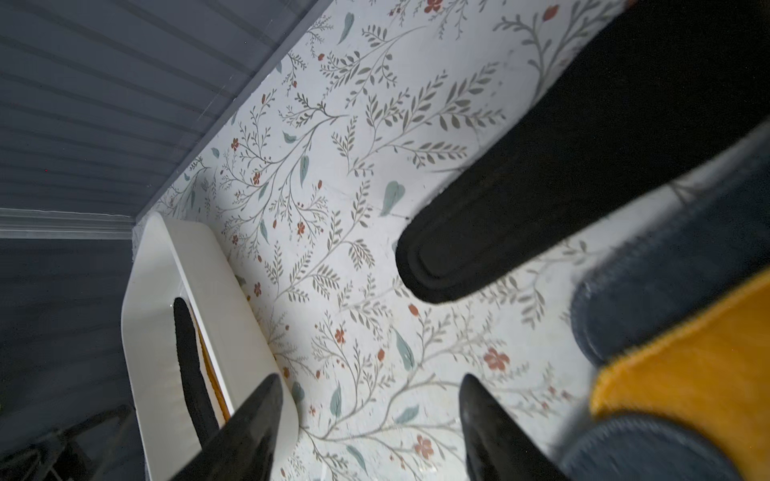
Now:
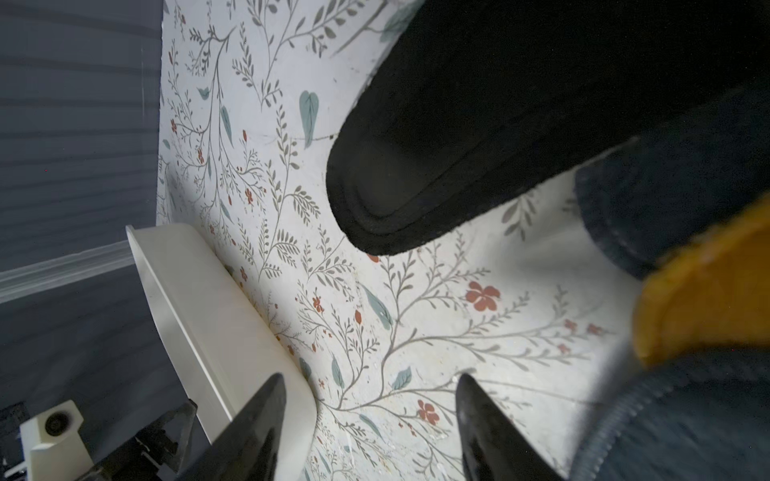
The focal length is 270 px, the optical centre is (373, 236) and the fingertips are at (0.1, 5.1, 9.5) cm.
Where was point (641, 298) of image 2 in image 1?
[596, 379]
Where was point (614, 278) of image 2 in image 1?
[583, 364]
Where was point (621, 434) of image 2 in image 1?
[576, 464]
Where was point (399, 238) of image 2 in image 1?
[446, 293]
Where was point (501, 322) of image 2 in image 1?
[505, 380]
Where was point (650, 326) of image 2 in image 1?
[600, 397]
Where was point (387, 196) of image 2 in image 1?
[443, 262]
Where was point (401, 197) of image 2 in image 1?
[454, 264]
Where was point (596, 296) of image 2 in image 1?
[571, 374]
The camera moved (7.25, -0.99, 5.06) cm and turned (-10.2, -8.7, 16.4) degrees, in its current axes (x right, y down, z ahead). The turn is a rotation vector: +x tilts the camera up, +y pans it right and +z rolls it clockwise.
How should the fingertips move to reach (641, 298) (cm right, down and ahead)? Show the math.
Same point in image 1: (596, 379)
Lens distortion: small
Without the rotation = (596, 379) rotated by (10.2, 8.7, -16.4) degrees = (688, 261)
Shift in x = 688 - 641 = 47 px
Pixels from centre = 688 - 373 = 315 px
Depth = (focal length * move right - pixels from centre * move ahead) / shift = (270 * 7.25 - 315 * 5.06) / 47 = (1957.5 - 1593.9) / 47 = 363.6 / 47 = 7.7 cm
Right of the camera = (x - centre x) * depth / focal length = (641 - 373) * 7.7 / 270 = 7.6 cm
Down from the camera = (y - centre y) * depth / focal length = (298 - 236) * 7.7 / 270 = 1.8 cm
From the fingertips = (right, down, depth) - fingertips = (7.6, 1.8, 7.7) - (0.1, 5.1, 9.5) = (7.5, -3.3, -1.8) cm
Between the fingers? no
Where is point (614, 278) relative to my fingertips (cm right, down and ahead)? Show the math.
Same point in image 1: (583, 364)
Lens distortion: small
Without the rotation = (583, 364) rotated by (10.2, 8.7, -16.4) degrees = (670, 249)
Shift in x = 670 - 614 = 56 px
Pixels from centre = 670 - 373 = 297 px
Depth = (focal length * move right - pixels from centre * move ahead) / shift = (270 * 7.25 - 297 * 5.06) / 56 = (1957.5 - 1502.82) / 56 = 454.68 / 56 = 8.1 cm
Right of the camera = (x - centre x) * depth / focal length = (614 - 373) * 8.1 / 270 = 7.2 cm
Down from the camera = (y - centre y) * depth / focal length = (278 - 236) * 8.1 / 270 = 1.3 cm
From the fingertips = (right, down, depth) - fingertips = (7.2, 1.3, 8.1) - (0.1, 5.1, 9.5) = (7.1, -3.8, -1.4) cm
Between the fingers? no
